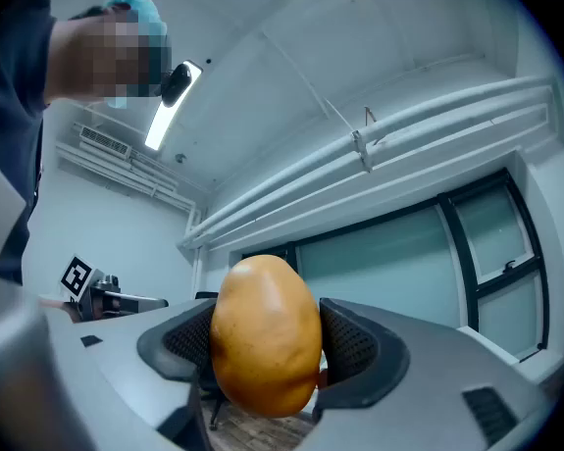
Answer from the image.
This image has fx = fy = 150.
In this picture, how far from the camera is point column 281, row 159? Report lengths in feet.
Looks like 6 feet.
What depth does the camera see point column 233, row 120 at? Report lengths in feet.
Around 6 feet.
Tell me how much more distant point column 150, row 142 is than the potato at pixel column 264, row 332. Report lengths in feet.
By about 4 feet.
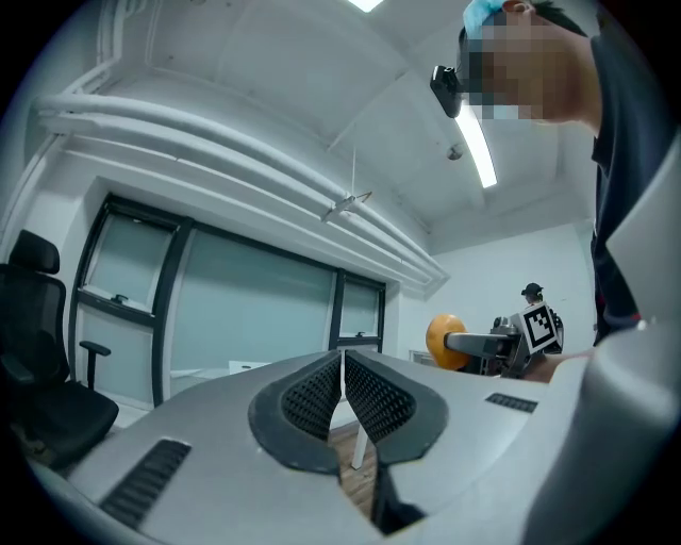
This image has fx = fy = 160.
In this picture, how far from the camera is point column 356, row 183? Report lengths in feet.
Looks like 7 feet.
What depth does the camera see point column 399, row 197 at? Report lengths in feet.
Around 9 feet.
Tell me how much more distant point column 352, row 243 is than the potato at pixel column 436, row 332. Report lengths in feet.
By about 5 feet.
